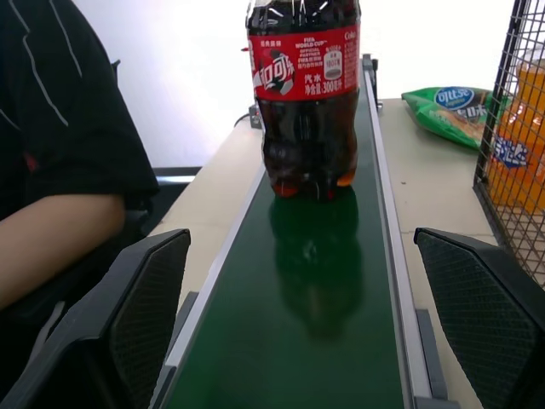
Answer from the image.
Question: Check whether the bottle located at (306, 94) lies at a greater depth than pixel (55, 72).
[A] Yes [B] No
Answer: B

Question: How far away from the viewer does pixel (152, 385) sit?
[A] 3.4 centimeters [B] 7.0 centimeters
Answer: B

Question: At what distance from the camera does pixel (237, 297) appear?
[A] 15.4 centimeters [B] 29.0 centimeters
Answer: A

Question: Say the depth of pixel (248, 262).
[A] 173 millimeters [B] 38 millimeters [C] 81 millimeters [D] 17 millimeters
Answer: A

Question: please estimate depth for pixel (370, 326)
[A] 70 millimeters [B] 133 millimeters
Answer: B

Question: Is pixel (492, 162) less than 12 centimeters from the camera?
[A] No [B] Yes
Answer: A

